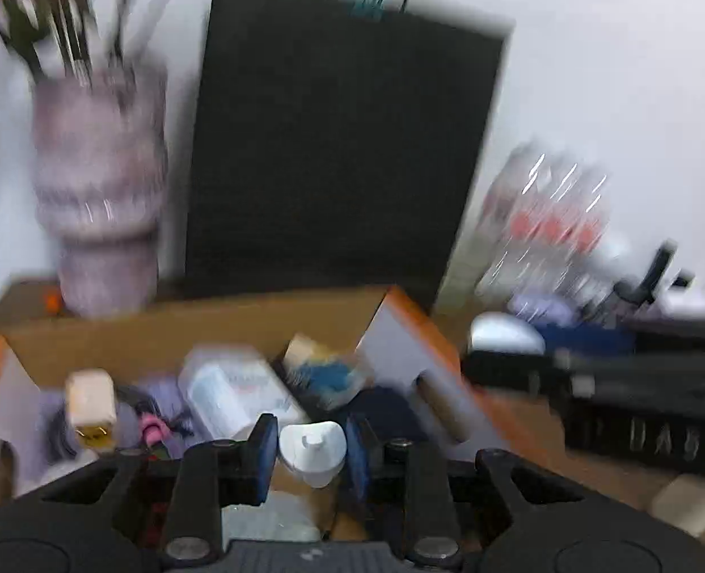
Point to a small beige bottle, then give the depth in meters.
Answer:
(91, 403), 0.234 meters

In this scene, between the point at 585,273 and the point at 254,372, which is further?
the point at 585,273

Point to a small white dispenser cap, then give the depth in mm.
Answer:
[313, 449], 124 mm

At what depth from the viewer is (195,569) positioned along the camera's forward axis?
4.8 cm

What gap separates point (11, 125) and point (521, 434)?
0.570 m

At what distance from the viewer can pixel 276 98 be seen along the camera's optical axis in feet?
1.034

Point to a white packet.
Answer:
(237,388)

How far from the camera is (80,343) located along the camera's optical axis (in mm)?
265

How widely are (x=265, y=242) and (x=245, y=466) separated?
29.8 centimetres

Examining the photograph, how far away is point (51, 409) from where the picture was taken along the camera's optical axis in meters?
0.253

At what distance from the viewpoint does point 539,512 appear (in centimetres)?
6.4

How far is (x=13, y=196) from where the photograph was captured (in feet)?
1.227

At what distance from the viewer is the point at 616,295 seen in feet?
2.129

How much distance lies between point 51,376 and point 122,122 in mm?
209

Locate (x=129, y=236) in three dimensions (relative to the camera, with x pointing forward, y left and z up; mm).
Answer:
(349, 202, 49)

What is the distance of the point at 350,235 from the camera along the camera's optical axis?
39.2 cm

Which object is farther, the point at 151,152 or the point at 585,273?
the point at 585,273

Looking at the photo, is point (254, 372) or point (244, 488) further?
point (254, 372)

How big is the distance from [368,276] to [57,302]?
1.063 feet

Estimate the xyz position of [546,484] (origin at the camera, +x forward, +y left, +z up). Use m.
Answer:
(0.079, -0.044, -0.042)
